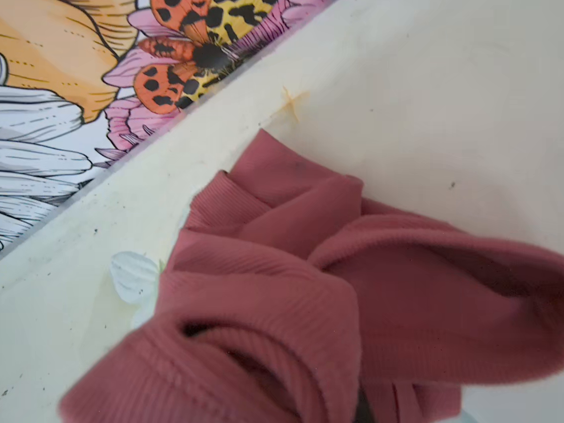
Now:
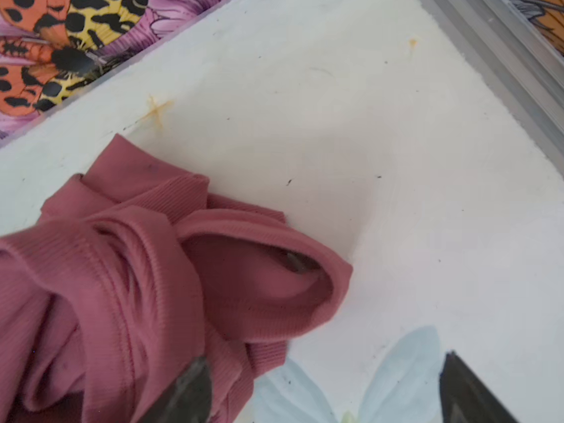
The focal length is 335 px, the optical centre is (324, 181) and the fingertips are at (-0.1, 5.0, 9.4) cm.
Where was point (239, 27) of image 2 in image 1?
[380, 4]
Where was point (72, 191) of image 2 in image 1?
[218, 189]
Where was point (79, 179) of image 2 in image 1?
[223, 176]
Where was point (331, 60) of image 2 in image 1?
[504, 31]
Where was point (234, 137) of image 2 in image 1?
[381, 132]
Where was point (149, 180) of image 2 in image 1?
[297, 179]
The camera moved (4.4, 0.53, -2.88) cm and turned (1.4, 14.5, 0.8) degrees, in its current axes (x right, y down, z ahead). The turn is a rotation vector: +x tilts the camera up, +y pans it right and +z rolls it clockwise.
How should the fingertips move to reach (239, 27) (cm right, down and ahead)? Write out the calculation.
In image 1: (380, 4)
Lens distortion: small
With the camera's turn undone = (380, 4) rotated by (-1.4, -14.5, -0.8) degrees = (292, 16)
Disparity in x = 292 − 239 = 53 px
Pixels from centre = 292 − 324 = -32 px
Depth = (focal length × move right − pixels from centre × move ahead) / disparity = (335 × 4.4 − (-32) × (-2.88)) / 53 = (1474 − 92.16) / 53 = 1381.84 / 53 = 26.1 cm
Right of the camera ≈ -6.6 cm
Down from the camera ≈ -11.2 cm
From the fingertips = (right, down, depth) − fingertips = (-6.6, -11.2, 26.1) − (-0.1, 5.0, 9.4) = (-6.5, -16.2, 16.7) cm
Between the fingers? no
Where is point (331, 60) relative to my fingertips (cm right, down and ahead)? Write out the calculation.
In image 1: (504, 31)
Lens distortion: small
With the camera's turn undone = (504, 31) rotated by (-1.4, -14.5, -0.8) degrees = (403, 52)
Disparity in x = 403 − 331 = 72 px
Pixels from centre = 403 − 324 = 79 px
Depth = (focal length × move right − pixels from centre × move ahead) / disparity = (335 × 4.4 − 79 × (-2.88)) / 72 = (1474 − (-227.52)) / 72 = 1701.52 / 72 = 23.6 cm
Right of the camera ≈ 0.5 cm
Down from the camera ≈ -8.0 cm
From the fingertips = (right, down, depth) − fingertips = (0.5, -8.0, 23.6) − (-0.1, 5.0, 9.4) = (0.6, -13.0, 14.2) cm
Between the fingers? no
